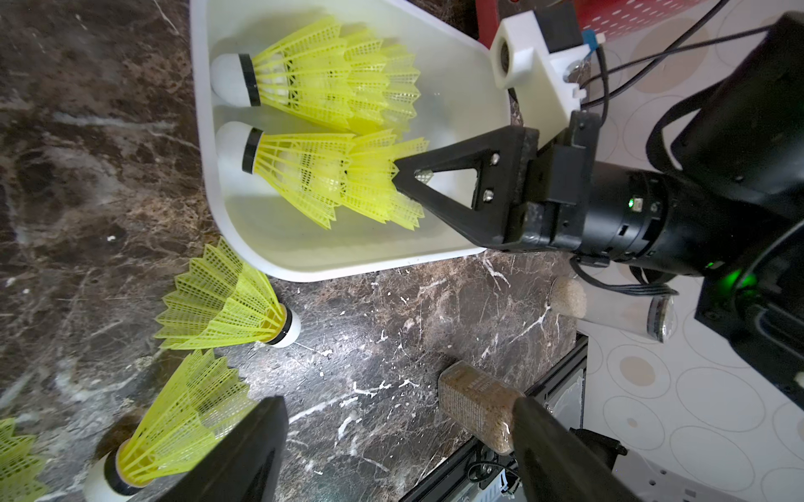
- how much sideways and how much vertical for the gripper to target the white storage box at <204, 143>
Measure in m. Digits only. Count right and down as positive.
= [-0.09, -0.07]
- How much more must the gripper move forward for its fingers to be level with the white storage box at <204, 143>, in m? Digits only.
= 0.07
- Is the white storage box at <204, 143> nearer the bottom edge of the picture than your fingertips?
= no
